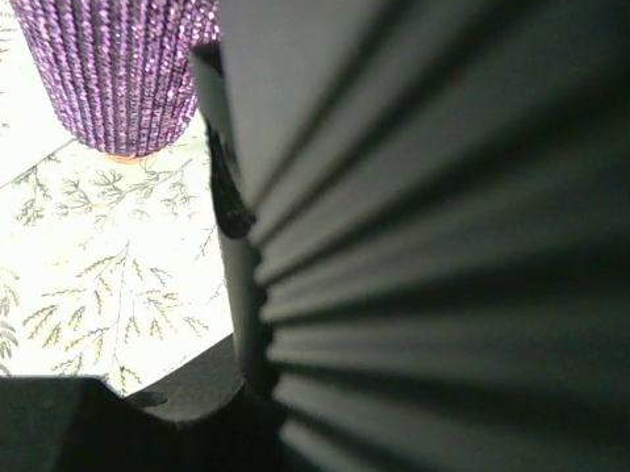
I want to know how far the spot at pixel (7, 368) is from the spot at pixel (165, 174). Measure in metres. Roughly 0.163 m.
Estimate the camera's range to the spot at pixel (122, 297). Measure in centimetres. It's about 35.4 cm away.
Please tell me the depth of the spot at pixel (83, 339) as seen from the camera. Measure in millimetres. Roughly 335 mm.
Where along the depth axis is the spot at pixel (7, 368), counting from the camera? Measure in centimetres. Depth: 32.0 cm.
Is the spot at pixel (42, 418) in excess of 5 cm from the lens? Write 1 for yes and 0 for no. 0
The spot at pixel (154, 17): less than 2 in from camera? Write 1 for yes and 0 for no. 0
